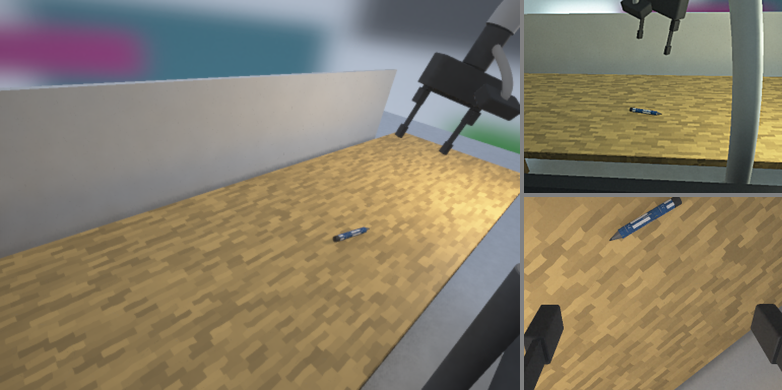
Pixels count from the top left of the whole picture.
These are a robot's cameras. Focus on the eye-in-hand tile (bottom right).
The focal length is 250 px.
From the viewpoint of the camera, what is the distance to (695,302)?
20.33 inches

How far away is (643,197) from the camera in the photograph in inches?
14.71

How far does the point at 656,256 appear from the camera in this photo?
0.435 m

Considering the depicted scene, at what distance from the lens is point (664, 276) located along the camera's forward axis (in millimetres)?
462

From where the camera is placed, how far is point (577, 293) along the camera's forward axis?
0.428 metres

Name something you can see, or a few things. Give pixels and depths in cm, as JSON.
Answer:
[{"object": "marker", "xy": [647, 218], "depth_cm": 37.7}]

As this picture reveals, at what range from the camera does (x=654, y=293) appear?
0.475 m

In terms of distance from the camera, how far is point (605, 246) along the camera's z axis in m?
0.398

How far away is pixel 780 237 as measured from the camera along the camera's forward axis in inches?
19.45
